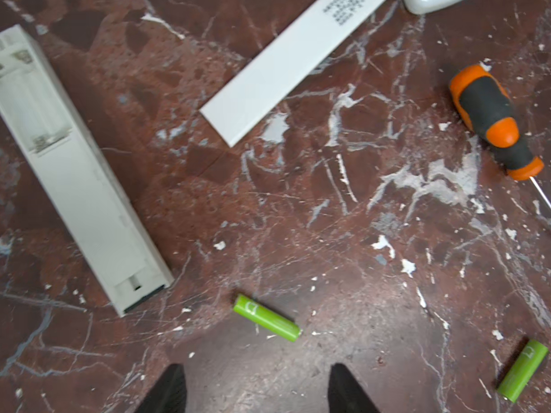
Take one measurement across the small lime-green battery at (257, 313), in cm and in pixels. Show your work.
Physical size ≈ 4.3 cm
Edges: (235, 301), (298, 335)
Size in the image = √((298 − 235)² + (335 − 301)²) = 72 px
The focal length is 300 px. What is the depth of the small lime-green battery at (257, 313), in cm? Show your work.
Depth = focal length × physical size / size in the image = 300 × 4.3 / 72 = 17.9 cm
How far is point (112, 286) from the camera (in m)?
0.16
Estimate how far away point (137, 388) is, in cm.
18.3
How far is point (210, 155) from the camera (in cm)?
19.1
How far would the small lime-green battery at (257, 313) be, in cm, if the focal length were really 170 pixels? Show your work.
Depth = focal length × physical size / size in the image = 170 × 4.3 / 72 = 10.2 cm
